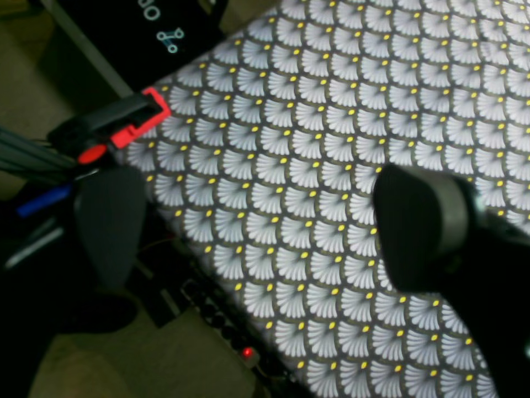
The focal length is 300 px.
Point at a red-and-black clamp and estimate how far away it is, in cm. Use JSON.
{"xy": [97, 133], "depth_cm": 22.8}
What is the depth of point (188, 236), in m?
0.25
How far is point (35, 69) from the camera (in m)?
1.07
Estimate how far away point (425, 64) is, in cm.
28.9
